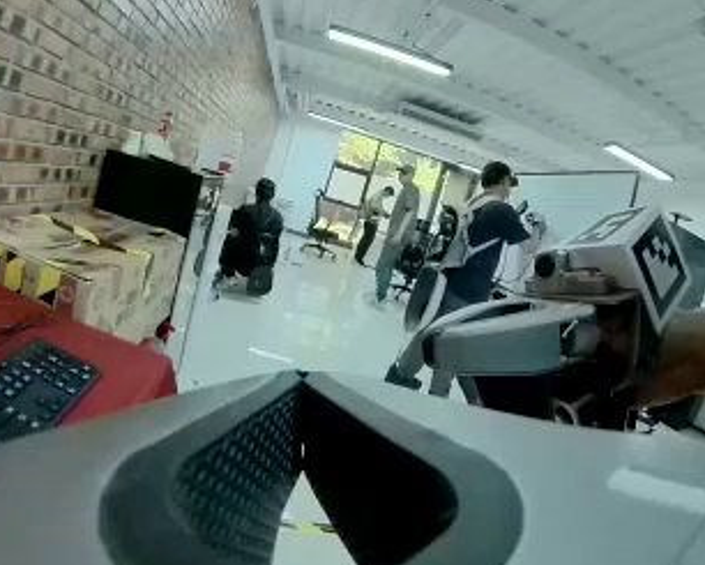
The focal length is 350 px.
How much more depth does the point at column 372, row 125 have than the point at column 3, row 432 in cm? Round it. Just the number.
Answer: 375
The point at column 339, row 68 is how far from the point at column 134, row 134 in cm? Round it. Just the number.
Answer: 333
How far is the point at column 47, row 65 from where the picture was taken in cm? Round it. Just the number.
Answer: 58
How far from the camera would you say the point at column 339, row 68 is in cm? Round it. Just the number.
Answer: 366
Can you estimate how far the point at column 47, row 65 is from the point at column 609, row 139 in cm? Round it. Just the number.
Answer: 573
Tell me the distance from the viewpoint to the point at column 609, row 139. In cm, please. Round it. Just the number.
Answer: 405
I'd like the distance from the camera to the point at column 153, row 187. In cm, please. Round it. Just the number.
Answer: 110
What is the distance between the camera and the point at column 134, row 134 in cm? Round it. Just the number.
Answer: 110
